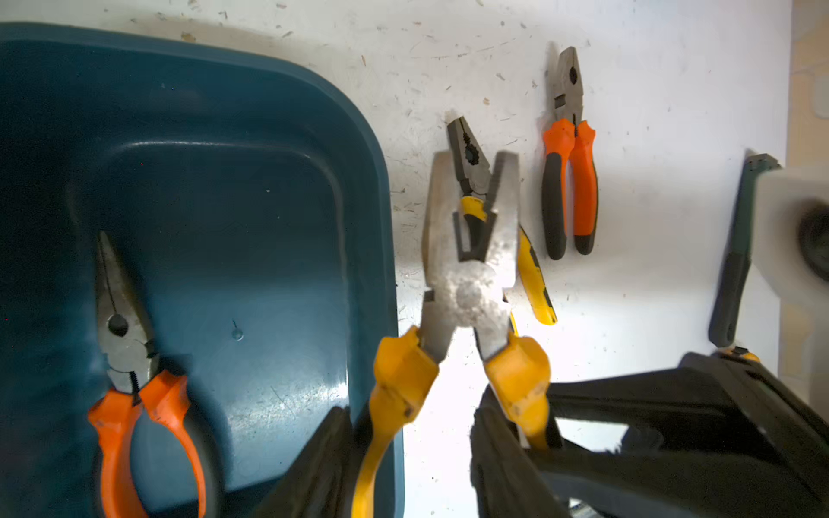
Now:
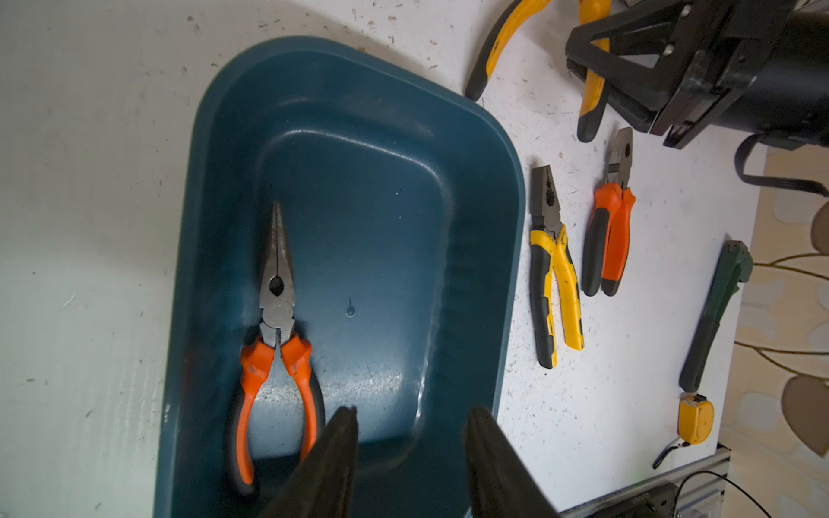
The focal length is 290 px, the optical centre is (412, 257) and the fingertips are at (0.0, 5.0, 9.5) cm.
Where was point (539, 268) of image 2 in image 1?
[477, 241]
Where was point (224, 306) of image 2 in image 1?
[57, 358]
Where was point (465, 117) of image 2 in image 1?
[284, 82]
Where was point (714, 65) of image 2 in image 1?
out of view
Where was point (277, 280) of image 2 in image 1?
[119, 319]
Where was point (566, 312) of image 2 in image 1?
[528, 284]
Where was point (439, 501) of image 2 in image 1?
out of view
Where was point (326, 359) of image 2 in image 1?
[218, 392]
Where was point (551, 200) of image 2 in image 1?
[475, 157]
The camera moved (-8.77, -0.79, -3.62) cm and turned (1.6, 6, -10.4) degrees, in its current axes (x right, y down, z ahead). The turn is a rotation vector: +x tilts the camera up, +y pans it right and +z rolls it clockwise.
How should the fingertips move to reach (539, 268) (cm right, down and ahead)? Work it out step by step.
Match in image 1: (477, 241)
Lens distortion: small
Corrected for the turn = (477, 241) rotated by (-1.6, -6, 10.4) degrees = (447, 258)
Shift in x = 447 - 539 = -92 px
Pixels from centre = 447 - 412 = 35 px
Depth = (focal length · move right - pixels from centre · move ahead) / shift = (290 · (-8.77) - 35 · (-3.62)) / (-92) = (-2543.3 - (-126.7)) / (-92) = -2416.6 / (-92) = 26.3 cm
Right of the camera = (x - centre x) · depth / focal length = (539 - 412) · 26.3 / 290 = 11.5 cm
Down from the camera = (y - centre y) · depth / focal length = (268 - 257) · 26.3 / 290 = 1.0 cm
From the fingertips = (right, down, depth) - fingertips = (11.5, 1.0, 26.3) - (0.0, 5.0, 9.5) = (11.5, -4.0, 16.8) cm
Is that point where the fingertips would close? no
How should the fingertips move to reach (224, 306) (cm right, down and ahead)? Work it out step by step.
Match in image 1: (57, 358)
Lens distortion: small
Corrected for the turn = (57, 358) rotated by (-1.6, -6, 10.4) degrees = (-50, 304)
Shift in x = -50 - 224 = -274 px
Pixels from centre = -50 - 412 = -462 px
Depth = (focal length · move right - pixels from centre · move ahead) / shift = (290 · (-8.77) - (-462) · (-3.62)) / (-274) = (-2543.3 - 1672.44) / (-274) = -4215.74 / (-274) = 15.4 cm
Right of the camera ≈ -10.0 cm
Down from the camera ≈ 2.4 cm
From the fingertips = (right, down, depth) - fingertips = (-10.0, 2.4, 15.4) - (0.0, 5.0, 9.5) = (-10.0, -2.6, 5.9) cm
Is that point where the fingertips would close? no
